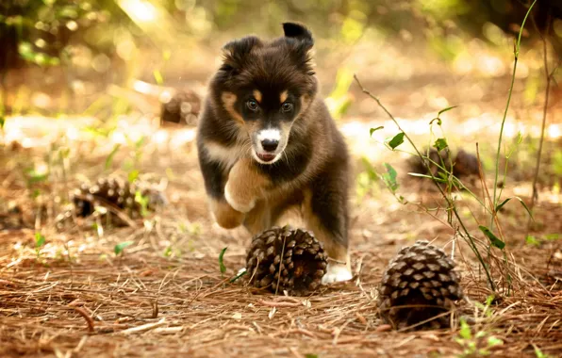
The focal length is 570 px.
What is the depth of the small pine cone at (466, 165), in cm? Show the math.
Endpoints: (460, 149), (460, 177)
Real size ≈ 30.3 cm
Apparent size = 177 - 149 = 28 px
Distance = focal length × real size / apparent size = 570 × 30.3 / 28 = 616.8 cm
